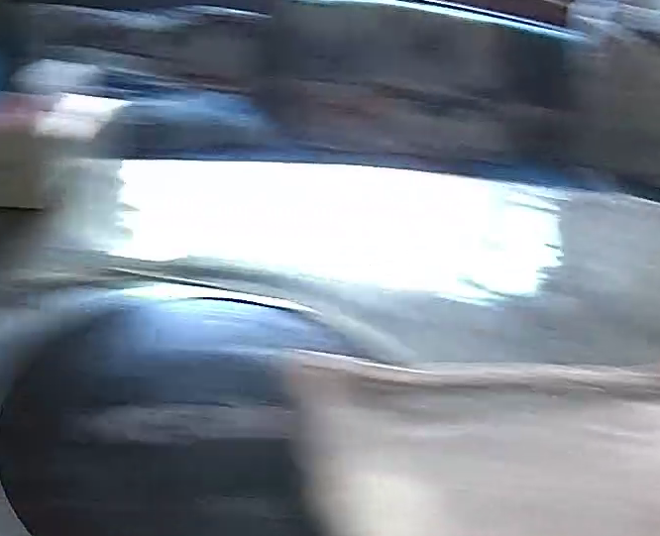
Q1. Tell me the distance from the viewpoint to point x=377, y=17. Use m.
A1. 1.92 m

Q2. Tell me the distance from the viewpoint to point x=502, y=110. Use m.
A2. 2.13 m

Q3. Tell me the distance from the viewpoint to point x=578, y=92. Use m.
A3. 2.18 m

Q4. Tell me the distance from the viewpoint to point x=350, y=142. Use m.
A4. 1.90 m

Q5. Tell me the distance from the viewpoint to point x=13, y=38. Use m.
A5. 1.67 m

